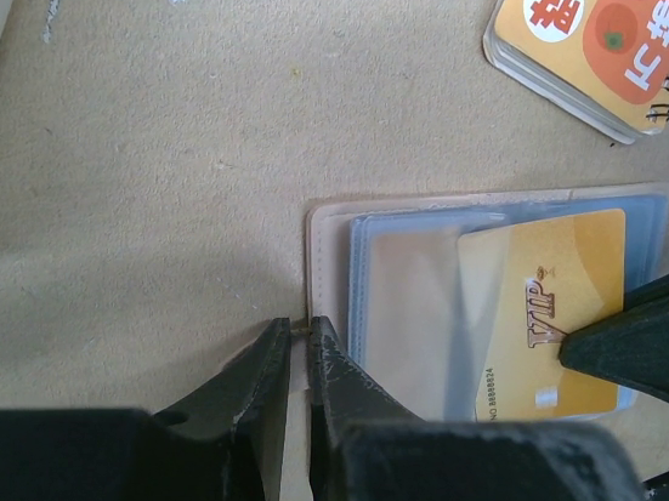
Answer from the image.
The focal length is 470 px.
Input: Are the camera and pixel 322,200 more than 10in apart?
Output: no
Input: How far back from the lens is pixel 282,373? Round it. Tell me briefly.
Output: Maybe 4in.
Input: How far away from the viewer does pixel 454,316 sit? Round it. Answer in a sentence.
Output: I'd estimate 7in.
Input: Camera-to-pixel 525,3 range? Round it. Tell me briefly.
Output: Roughly 6in from the viewpoint.
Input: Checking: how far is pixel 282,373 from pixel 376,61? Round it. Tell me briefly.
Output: 4in or so.
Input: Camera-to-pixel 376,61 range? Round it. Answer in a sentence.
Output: It's roughly 6in from the lens.
